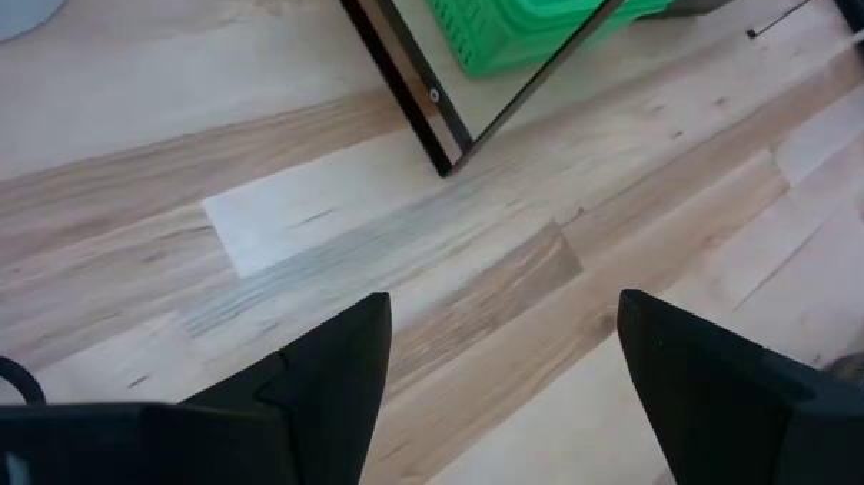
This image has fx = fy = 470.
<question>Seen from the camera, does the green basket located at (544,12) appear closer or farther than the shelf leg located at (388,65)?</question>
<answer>closer</answer>
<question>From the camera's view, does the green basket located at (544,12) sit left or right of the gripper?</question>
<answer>right</answer>
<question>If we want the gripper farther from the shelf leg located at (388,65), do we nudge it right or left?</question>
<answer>right</answer>
